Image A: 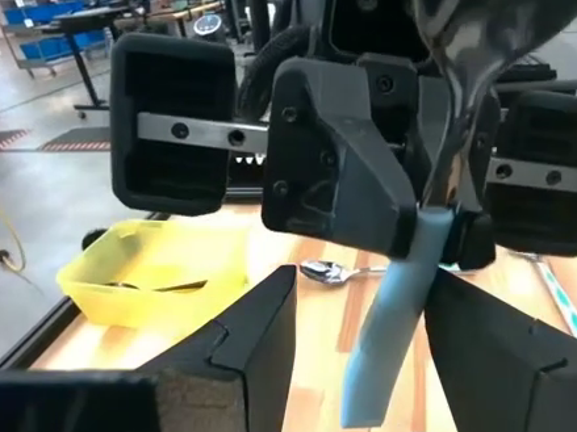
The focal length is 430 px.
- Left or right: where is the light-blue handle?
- right
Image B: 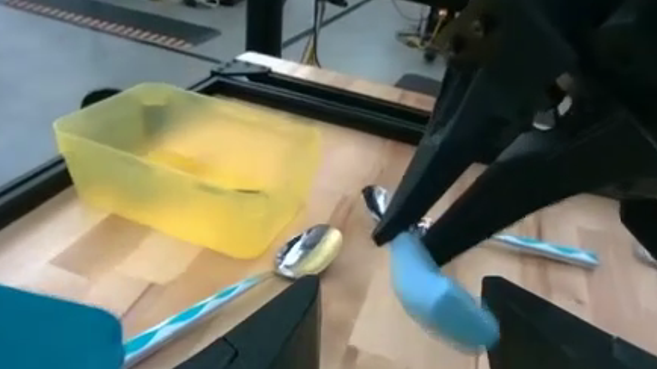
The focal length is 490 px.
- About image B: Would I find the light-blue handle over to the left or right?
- left
